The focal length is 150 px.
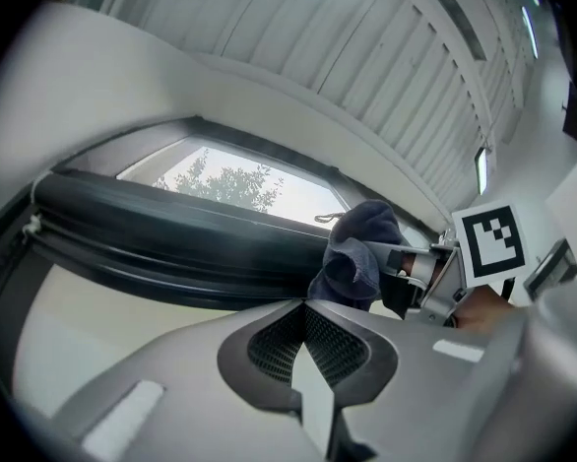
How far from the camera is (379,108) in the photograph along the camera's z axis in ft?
3.069

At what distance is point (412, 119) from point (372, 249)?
1785mm

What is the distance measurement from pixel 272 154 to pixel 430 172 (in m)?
2.113

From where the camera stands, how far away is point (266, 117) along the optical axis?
0.746m

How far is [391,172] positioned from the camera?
3.631ft

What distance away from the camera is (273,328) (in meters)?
0.073

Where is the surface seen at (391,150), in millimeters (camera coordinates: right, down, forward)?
(862, -692, 1003)

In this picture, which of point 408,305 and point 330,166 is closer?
point 408,305

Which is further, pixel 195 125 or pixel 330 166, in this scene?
pixel 330 166

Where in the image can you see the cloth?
(357,260)

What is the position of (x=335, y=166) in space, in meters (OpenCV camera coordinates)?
(0.336, -0.469, 1.003)

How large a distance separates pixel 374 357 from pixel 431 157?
2336 millimetres

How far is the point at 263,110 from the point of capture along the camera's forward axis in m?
0.716

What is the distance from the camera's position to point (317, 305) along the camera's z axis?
0.307 feet

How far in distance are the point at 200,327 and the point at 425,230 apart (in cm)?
259.8

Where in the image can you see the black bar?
(171, 242)

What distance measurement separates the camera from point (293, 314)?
0.296 ft

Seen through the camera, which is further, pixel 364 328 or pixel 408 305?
pixel 408 305

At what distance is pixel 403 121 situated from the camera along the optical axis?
1.000 metres
